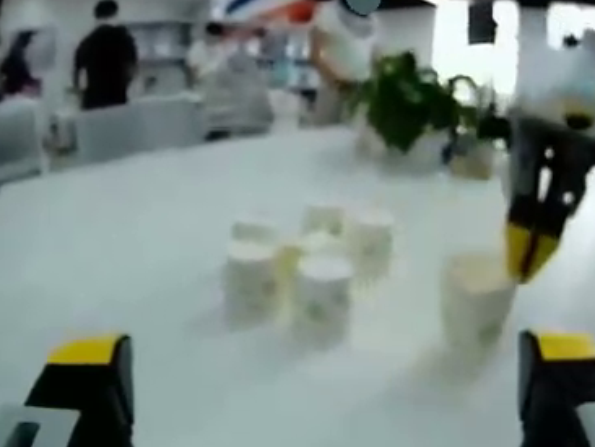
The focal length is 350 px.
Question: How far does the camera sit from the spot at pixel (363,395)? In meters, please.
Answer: Close to 0.276 meters.

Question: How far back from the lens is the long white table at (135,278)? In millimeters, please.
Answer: About 432 millimeters.

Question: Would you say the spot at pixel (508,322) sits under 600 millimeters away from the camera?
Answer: yes

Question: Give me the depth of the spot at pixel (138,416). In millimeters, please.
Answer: Looks like 242 millimeters.

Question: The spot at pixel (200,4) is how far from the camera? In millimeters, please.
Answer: I'd estimate 4215 millimeters.

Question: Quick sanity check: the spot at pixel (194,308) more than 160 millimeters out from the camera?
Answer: yes

